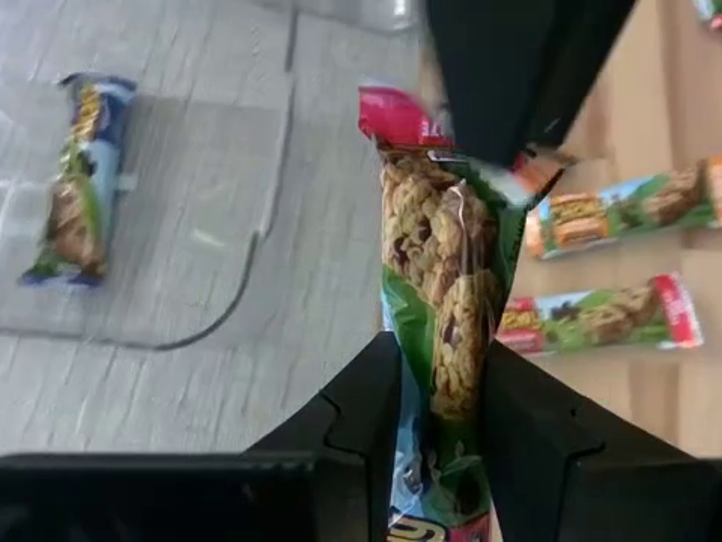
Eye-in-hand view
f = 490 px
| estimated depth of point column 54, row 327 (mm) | 283 |
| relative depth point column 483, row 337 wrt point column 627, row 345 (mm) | -183 |
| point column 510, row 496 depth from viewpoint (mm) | 76 |
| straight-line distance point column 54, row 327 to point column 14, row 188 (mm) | 89 |
